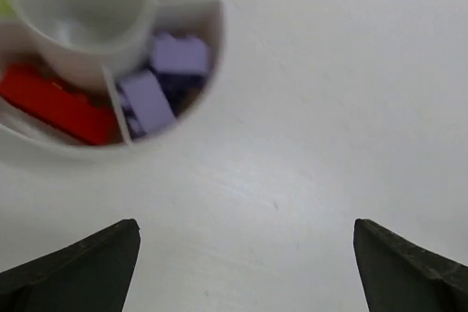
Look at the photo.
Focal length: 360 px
Measuring distance in pixels from the image's bottom edge, which of the small red lego at (36, 94) or the white divided cup at (85, 10) is farther? -> the white divided cup
Suppose a robot drags the small red lego at (36, 94) a little to the right. Relative to the image, is that toward the centre or away from the centre? -> toward the centre
In a 180-degree rotated copy of this photo, is the gripper to the right of the small red lego at (36, 94)? -> no
If the white divided cup at (85, 10) were dragged vertically to the bottom of the photo, would the bottom-left quarter contain it? -> yes
